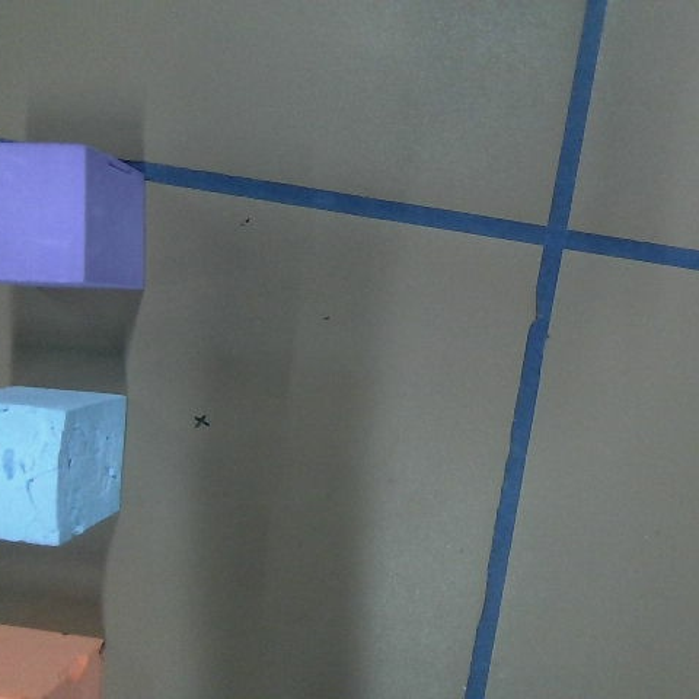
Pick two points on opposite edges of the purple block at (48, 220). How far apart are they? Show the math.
Actual size ≈ 6.1 cm
Edges: (46, 284), (52, 143)
Apparent size = sqrt((52 - 46)^2 + (284 - 143)^2) = 141 px
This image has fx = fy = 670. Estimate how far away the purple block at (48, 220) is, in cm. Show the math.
Depth = focal length * actual size / apparent size = 670 * 6.1 / 141 = 29.0 cm
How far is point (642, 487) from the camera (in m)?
0.35
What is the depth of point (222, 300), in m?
0.35
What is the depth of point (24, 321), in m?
0.35
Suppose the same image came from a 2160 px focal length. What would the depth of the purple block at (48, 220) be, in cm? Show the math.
Depth = focal length * actual size / apparent size = 2160 * 6.1 / 141 = 93.4 cm
